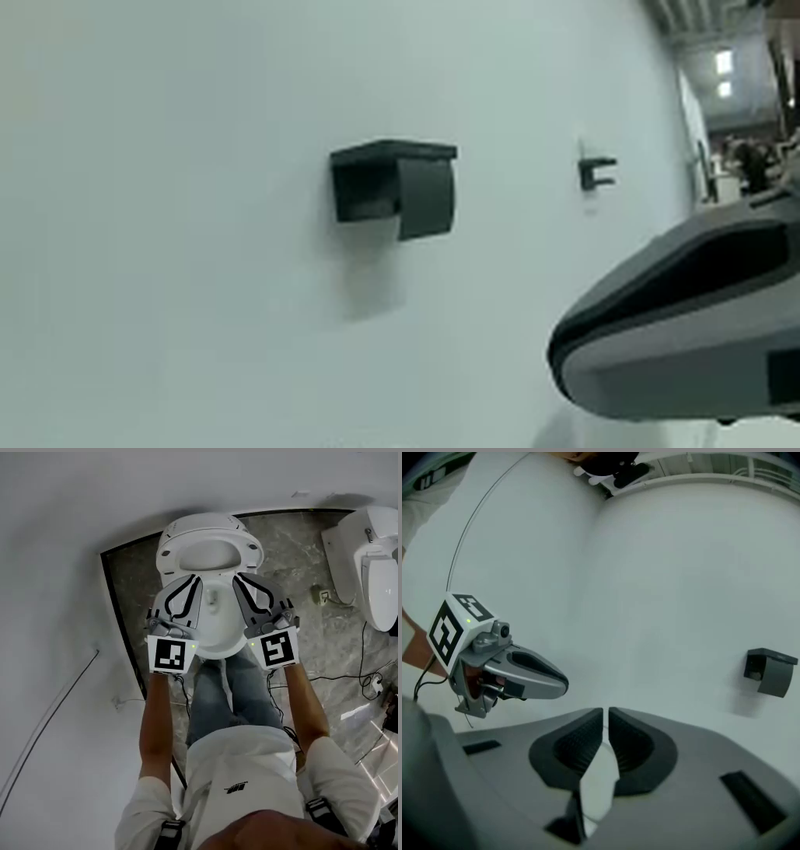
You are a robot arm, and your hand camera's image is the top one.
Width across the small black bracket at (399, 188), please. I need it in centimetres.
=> roughly 10.2 cm
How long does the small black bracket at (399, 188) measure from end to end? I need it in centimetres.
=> roughly 17.7 cm
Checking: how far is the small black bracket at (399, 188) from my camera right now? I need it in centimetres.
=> roughly 60.8 cm
